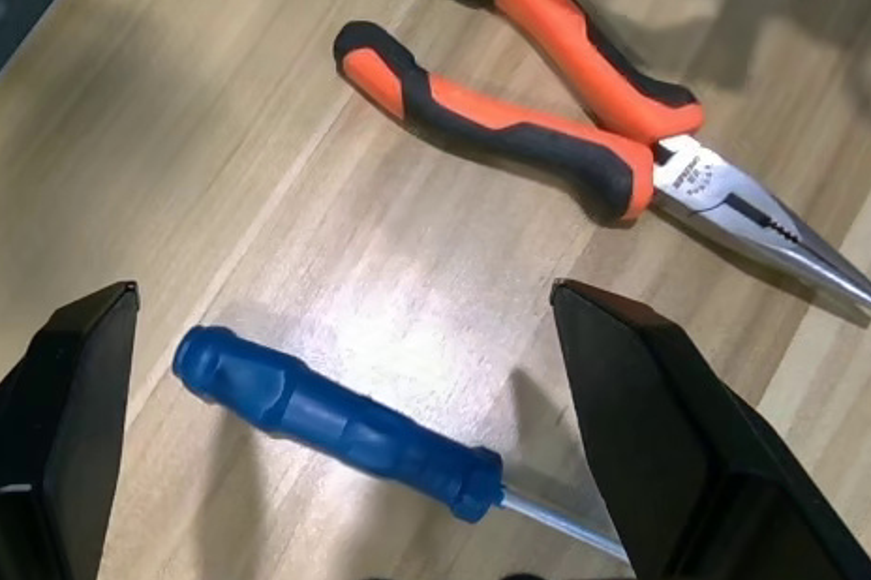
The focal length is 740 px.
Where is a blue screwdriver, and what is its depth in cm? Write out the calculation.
Location: (338, 419)
Edge pixels: (388, 479), (416, 421)
Size in pixels = √((416 - 388)² + (479 - 421)²) = 64 px
Real size ≈ 1.6 cm
Distance from the camera = focal length · real size / size in pixels = 740 · 1.6 / 64 = 18.5 cm
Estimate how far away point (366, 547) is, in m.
0.187
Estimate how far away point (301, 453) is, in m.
0.195
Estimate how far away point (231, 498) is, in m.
0.195
